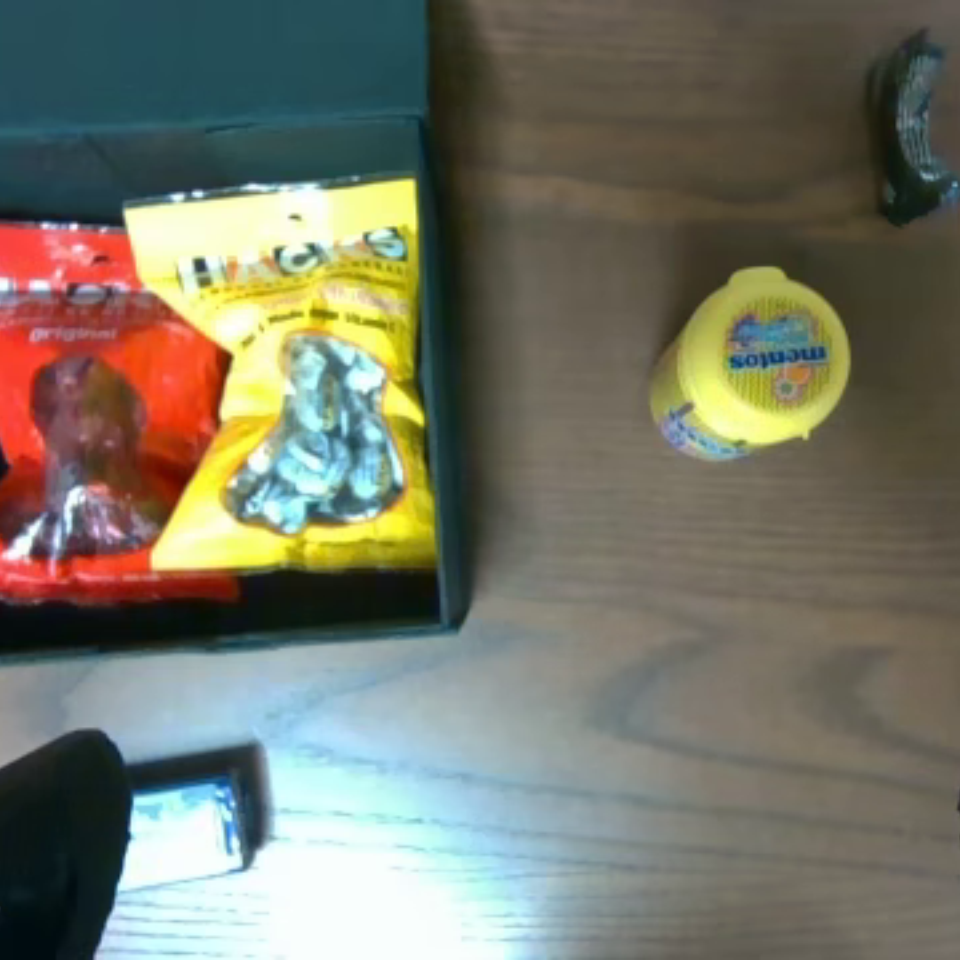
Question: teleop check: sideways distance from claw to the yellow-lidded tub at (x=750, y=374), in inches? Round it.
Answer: right by 3 in

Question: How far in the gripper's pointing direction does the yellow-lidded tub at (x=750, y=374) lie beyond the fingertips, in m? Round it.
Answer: ~0.20 m

